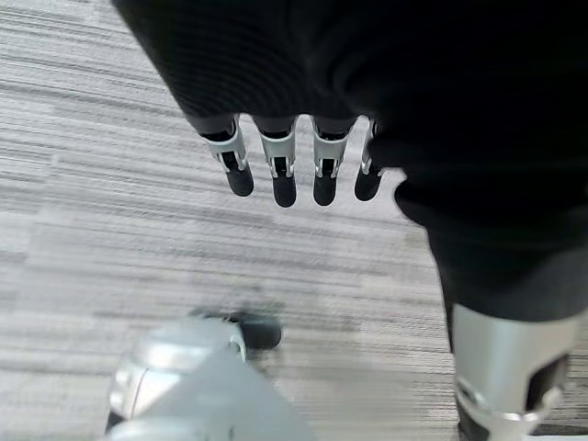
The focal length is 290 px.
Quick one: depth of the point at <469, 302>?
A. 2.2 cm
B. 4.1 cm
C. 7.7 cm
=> C
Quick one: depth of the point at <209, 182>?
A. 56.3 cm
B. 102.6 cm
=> A
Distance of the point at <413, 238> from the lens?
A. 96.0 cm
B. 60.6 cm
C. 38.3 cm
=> B
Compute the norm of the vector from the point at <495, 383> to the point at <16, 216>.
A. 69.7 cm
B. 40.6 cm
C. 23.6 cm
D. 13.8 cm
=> A
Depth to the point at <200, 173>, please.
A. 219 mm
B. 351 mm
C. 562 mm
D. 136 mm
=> C
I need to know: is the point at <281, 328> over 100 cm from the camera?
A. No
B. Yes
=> A
